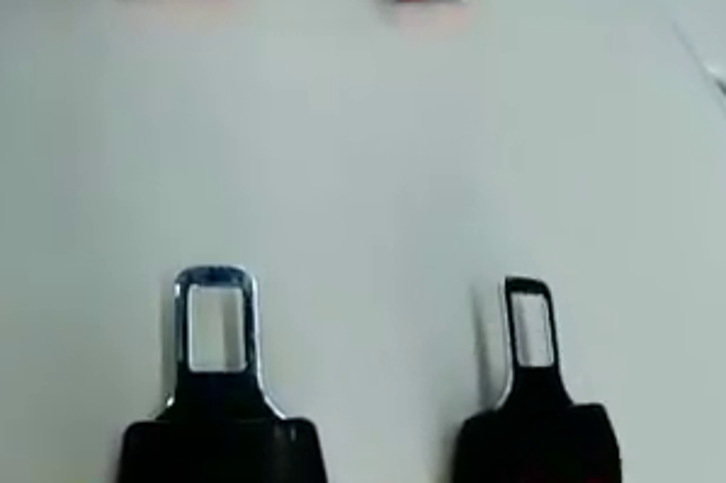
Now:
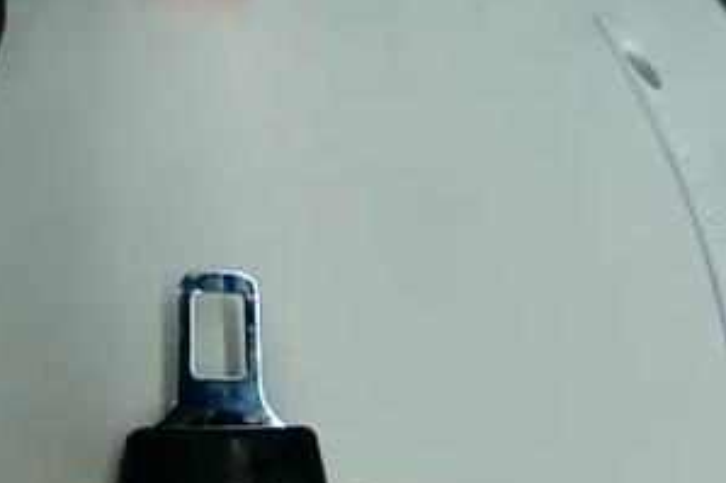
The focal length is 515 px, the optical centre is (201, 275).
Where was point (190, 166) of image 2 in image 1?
[455, 177]
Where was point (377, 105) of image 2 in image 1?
[567, 128]
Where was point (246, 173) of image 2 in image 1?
[496, 185]
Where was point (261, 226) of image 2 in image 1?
[516, 232]
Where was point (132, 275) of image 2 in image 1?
[432, 274]
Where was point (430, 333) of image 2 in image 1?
[631, 321]
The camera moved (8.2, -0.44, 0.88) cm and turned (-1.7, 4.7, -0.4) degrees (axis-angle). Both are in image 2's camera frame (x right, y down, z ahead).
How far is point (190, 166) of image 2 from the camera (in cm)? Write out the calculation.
Match in image 1: (455, 177)
Lens distortion: too large to triangulate
Depth by eye ≈ 16.6 cm
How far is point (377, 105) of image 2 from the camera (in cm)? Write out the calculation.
Match in image 1: (567, 128)
Lens distortion: too large to triangulate
Depth by eye ≈ 18.6 cm
